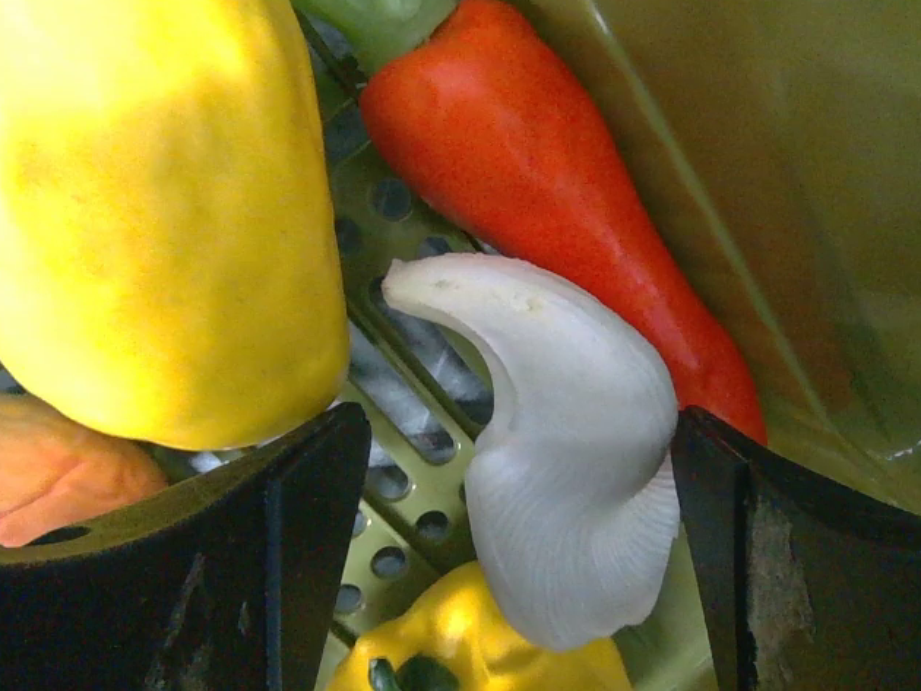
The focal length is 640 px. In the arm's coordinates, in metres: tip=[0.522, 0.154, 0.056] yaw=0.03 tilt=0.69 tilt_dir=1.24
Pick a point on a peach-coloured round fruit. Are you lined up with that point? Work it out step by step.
Peach-coloured round fruit: pixel (21, 472)
Spot straight below the gripper: (517, 416)
Gap right in the image ~ -0.091 m
Gap up in the image ~ 0.007 m (as if seen from straight overhead; perspective puts the point's pixel below the landing spot)
Image right, in the arm's axes = (cos(yaw), sin(yaw)) = (cos(0.03), sin(0.03)) = (1.000, 0.030)
Image up, in the arm's axes = (-sin(yaw), cos(yaw)) = (-0.030, 1.000)
Move = gap right * image right + gap up * image up = -0.091 * (1.000, 0.030) + 0.007 * (-0.030, 1.000) = (-0.091, 0.004) m
Goal = tip + move = (0.522, 0.154) + (-0.091, 0.004) = (0.431, 0.158) m
Length of the move = sqrt((-0.091)**2 + 0.004**2) = 0.091 m
Lined up (within 0.02 m)? 0.091 >= 0.02, so no
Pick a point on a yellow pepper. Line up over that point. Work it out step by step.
Yellow pepper: pixel (450, 631)
Spot straight below the gripper: (517, 416)
Gap right in the image ~ -0.019 m
Gap up in the image ~ -0.047 m
Image right, in the arm's axes = (cos(yaw), sin(yaw)) = (cos(0.03), sin(0.03)) = (1.000, 0.030)
Image up, in the arm's axes = (-sin(yaw), cos(yaw)) = (-0.030, 1.000)
Move = gap right * image right + gap up * image up = -0.019 * (1.000, 0.030) + (-0.047) * (-0.030, 1.000) = (-0.018, -0.048) m
Goal = tip + move = (0.522, 0.154) + (-0.018, -0.048) = (0.504, 0.106) m
Length of the move = sqrt((-0.018)**2 + (-0.048)**2) = 0.051 m
Lined up before moving (within 0.02 m)? 0.051 >= 0.02, so no
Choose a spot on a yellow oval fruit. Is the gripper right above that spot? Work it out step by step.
Yellow oval fruit: pixel (123, 238)
Spot straight below the gripper: (517, 416)
Gap right in the image ~ -0.066 m
Gap up in the image ~ 0.046 m
Image right, in the arm's axes = (cos(yaw), sin(yaw)) = (cos(0.03), sin(0.03)) = (1.000, 0.030)
Image up, in the arm's axes = (-sin(yaw), cos(yaw)) = (-0.030, 1.000)
Move = gap right * image right + gap up * image up = -0.066 * (1.000, 0.030) + 0.046 * (-0.030, 1.000) = (-0.067, 0.044) m
Goal = tip + move = (0.522, 0.154) + (-0.067, 0.044) = (0.455, 0.198) m
Length of the move = sqrt((-0.067)**2 + 0.044**2) = 0.080 m
Lined up (within 0.02 m)? 0.080 >= 0.02, so no
